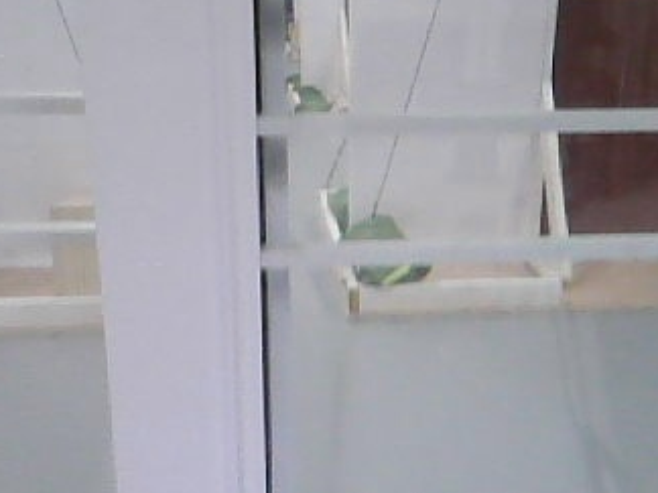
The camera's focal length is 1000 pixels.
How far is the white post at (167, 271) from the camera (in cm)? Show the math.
Real size ≈ 7.5 cm
Endpoints: (100, 275), (258, 266)
Size in pixels = √((258 - 100)² + (275 - 266)²) = 158 px
Depth = focal length · real size / size in pixels = 1000 · 7.5 / 158 = 47.5 cm
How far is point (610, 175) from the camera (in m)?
0.52
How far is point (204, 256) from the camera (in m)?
0.48
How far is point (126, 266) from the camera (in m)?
0.48
